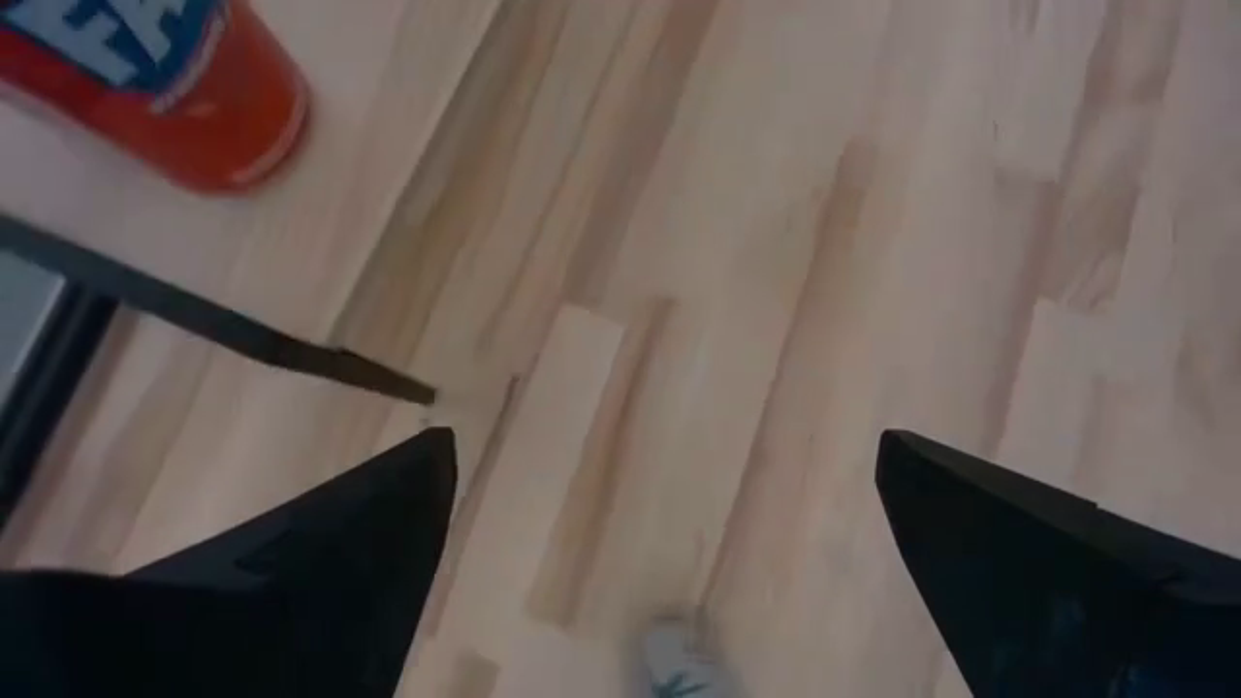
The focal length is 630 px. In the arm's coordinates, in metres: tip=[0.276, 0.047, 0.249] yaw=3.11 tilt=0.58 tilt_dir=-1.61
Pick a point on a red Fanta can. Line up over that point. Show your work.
Red Fanta can: pixel (169, 74)
Where the gripper would land: (640, 493)
Offset right in the picture ≈ -0.132 m
Offset up in the picture ≈ 0.106 m
Picture right, in the arm's axes = (cos(yaw), sin(yaw)) = (cos(3.11), sin(3.11)) = (-1.000, 0.032)
Picture up, in the arm's axes = (-sin(yaw), cos(yaw)) = (-0.032, -1.000)
Move = offset right · picture right + offset up · picture up = -0.132 · (-1.000, 0.032) + 0.106 · (-0.032, -1.000) = (0.129, -0.110) m
Goal = tip + move = (0.276, 0.047) + (0.129, -0.110) = (0.405, -0.063) m
Distance to move = √(0.129² + (-0.110)²) = 0.170 m
Lined up before moving (within 0.02 m)? 0.170 ≥ 0.02, so no
